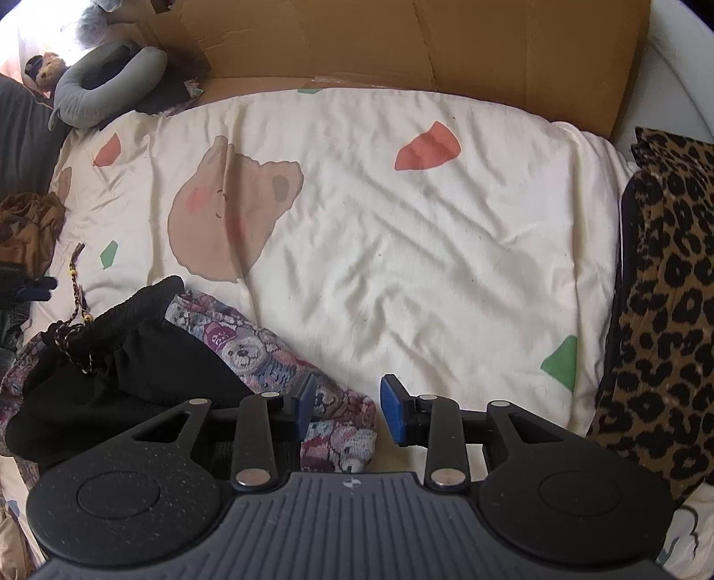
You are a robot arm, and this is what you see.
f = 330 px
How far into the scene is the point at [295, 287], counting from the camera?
280 millimetres
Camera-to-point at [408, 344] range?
241 millimetres
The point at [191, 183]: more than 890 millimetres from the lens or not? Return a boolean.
False
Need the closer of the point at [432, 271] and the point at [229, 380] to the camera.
The point at [229, 380]
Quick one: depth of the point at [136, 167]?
437 millimetres
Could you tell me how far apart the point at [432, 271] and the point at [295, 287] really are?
114 millimetres
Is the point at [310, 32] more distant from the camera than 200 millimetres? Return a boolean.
True
